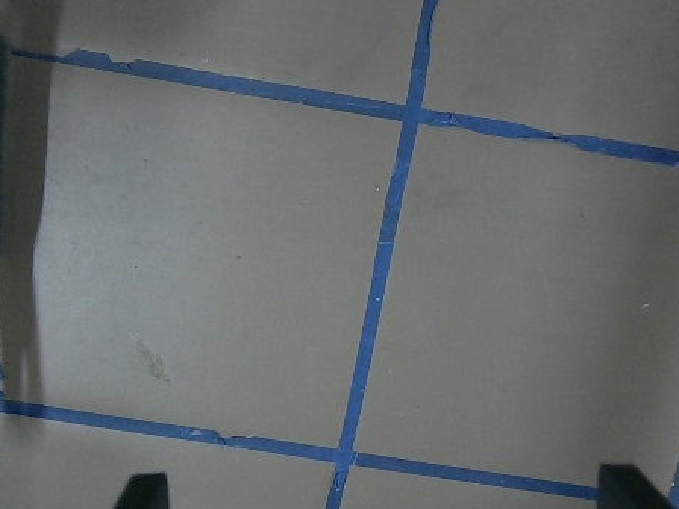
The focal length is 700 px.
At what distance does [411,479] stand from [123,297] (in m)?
0.235

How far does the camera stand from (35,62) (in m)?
0.426

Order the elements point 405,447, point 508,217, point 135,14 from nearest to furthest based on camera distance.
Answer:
1. point 135,14
2. point 508,217
3. point 405,447

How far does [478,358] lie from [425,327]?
42 mm

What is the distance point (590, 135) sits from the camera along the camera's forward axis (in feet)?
1.463

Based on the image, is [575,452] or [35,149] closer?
[35,149]

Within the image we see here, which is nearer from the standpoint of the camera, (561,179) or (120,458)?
(561,179)

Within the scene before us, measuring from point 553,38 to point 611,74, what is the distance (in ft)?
0.142

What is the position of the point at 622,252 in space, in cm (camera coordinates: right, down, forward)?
(18.5, -0.2, 46.5)

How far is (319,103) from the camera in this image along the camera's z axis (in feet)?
1.432

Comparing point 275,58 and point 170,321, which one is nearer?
point 275,58

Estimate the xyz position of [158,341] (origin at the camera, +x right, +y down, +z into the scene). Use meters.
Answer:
(-0.121, 0.058, 0.471)

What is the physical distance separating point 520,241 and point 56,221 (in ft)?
0.985

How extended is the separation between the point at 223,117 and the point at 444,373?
225mm

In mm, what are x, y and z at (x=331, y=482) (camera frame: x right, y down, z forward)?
(-6, 160, 500)

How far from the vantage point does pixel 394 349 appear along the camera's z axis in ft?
1.567

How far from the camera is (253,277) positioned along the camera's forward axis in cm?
46.3

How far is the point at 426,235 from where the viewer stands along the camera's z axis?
1.506 feet

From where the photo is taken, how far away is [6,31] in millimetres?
421

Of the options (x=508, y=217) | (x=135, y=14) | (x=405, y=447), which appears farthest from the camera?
(x=405, y=447)

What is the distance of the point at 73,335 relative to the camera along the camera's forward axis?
46.9cm

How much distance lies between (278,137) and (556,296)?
0.211 metres

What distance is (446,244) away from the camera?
461 millimetres
